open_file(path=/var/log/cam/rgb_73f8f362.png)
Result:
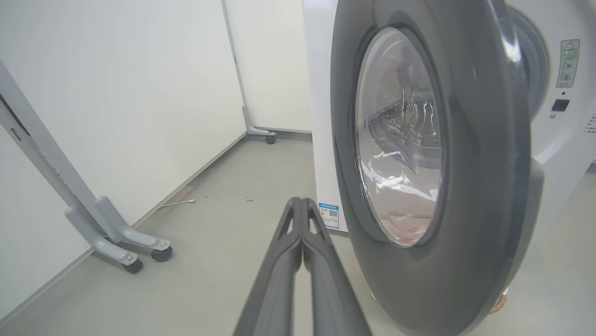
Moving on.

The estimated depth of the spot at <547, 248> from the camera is 66.7 cm.
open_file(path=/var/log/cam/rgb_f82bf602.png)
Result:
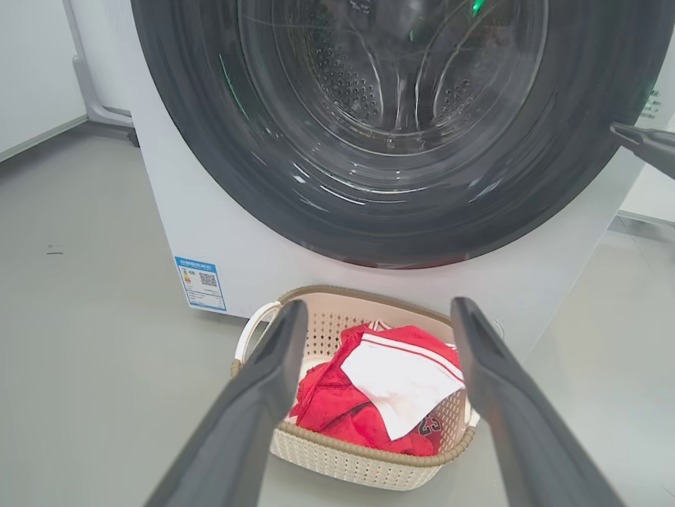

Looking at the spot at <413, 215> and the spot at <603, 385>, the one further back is the spot at <603, 385>.
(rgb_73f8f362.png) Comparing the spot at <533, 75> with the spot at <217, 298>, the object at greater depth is the spot at <217, 298>.
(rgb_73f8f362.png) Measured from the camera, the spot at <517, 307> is 52.5 cm away.
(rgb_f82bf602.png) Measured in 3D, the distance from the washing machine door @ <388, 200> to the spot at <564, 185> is 17.2 cm.
